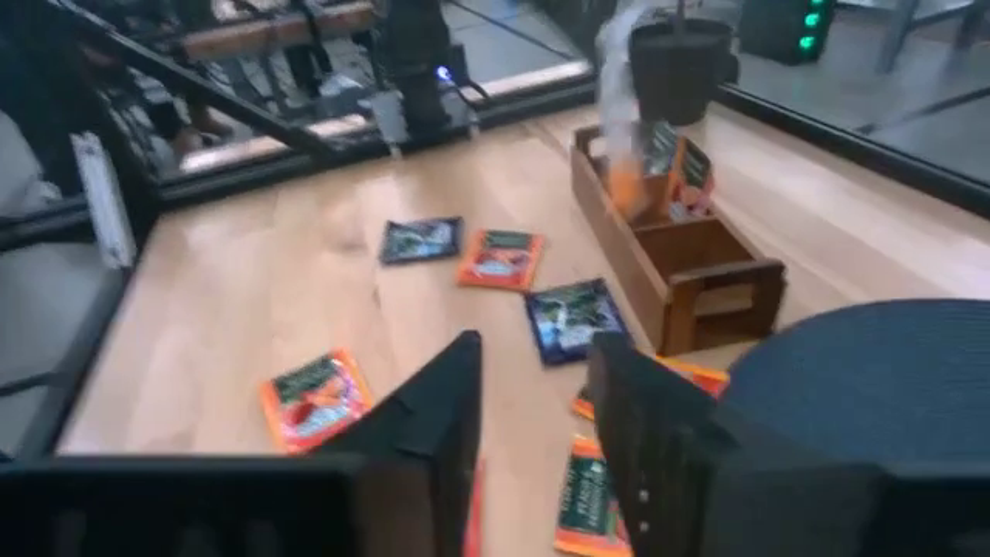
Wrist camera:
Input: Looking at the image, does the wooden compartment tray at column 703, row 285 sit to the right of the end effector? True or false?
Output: true
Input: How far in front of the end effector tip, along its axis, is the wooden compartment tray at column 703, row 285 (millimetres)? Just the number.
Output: 186
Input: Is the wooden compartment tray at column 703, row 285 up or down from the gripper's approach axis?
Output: down
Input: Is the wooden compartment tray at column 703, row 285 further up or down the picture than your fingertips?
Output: up
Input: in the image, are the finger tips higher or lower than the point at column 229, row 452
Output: higher
